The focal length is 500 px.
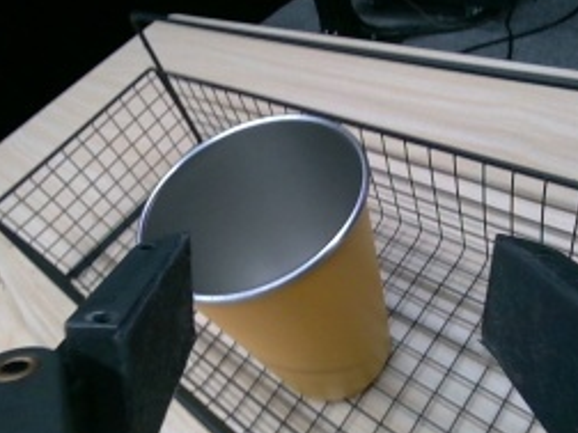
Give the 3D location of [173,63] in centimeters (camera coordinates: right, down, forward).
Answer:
(-12.1, -16.0, 52.3)

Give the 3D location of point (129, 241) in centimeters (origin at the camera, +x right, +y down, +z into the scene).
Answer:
(-11.4, 1.8, 35.7)

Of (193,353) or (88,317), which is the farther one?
(193,353)

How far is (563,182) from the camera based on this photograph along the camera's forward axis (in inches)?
7.35

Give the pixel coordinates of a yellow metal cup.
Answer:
(299, 264)

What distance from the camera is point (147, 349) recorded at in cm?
7.3

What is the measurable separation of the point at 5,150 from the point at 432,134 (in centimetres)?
43.2

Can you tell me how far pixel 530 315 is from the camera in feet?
0.276

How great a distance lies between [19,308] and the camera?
35.2 centimetres

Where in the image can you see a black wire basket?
(90, 184)

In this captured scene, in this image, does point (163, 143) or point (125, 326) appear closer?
point (125, 326)

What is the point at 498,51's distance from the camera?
4.650ft

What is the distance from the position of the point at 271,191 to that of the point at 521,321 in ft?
0.462

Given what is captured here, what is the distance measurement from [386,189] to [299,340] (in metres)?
0.164

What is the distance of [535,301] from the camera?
0.083 metres

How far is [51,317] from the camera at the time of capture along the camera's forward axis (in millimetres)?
334

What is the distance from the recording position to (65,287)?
228 millimetres

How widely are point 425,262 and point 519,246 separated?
180 millimetres

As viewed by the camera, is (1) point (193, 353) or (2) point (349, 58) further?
(2) point (349, 58)
